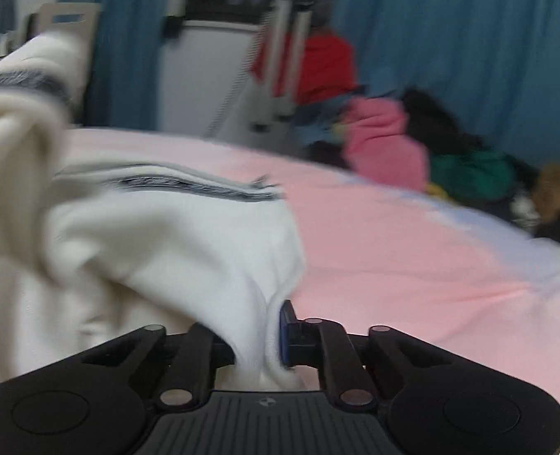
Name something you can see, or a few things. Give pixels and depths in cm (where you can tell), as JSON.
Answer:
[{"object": "chair", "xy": [66, 24], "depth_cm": 78.1}, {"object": "white garment", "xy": [166, 243]}, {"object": "pastel bedspread", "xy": [409, 259], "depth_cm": 29.9}]

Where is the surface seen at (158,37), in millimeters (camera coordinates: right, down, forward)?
(-659, -1058, 1382)

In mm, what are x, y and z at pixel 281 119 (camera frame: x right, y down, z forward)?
(10, -428, 1182)

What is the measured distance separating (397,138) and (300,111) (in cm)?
43.3

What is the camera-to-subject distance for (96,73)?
1.47 m

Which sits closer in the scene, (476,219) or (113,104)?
(476,219)

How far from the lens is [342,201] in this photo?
1.179ft

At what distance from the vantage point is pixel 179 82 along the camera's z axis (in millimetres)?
1599

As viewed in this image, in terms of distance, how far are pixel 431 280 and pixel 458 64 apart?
142.2cm

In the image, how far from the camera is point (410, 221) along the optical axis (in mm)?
350

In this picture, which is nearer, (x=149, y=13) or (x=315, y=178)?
(x=315, y=178)

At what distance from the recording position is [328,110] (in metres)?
1.26

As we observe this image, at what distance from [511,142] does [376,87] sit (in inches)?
31.79

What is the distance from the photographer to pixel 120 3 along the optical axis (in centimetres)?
130.2

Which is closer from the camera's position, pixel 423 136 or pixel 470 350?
pixel 470 350

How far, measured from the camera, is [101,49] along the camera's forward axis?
4.744ft

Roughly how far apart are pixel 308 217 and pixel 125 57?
177.7 centimetres

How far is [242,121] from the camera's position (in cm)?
163.4
